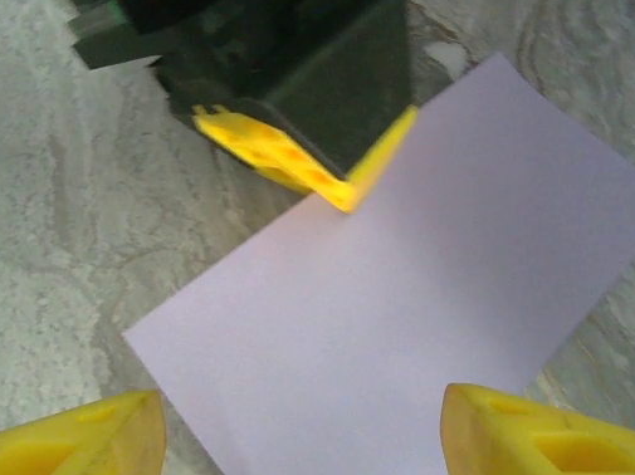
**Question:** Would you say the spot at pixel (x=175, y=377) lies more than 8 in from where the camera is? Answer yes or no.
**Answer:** no

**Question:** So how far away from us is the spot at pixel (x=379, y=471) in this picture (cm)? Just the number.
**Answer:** 15.3

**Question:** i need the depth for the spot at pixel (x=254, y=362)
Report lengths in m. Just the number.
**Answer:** 0.158

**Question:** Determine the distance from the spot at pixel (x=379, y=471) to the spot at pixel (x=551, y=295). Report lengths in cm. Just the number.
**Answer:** 9.1

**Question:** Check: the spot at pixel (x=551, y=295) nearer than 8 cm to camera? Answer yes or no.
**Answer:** no

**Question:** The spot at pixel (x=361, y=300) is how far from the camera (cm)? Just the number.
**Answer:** 17.2

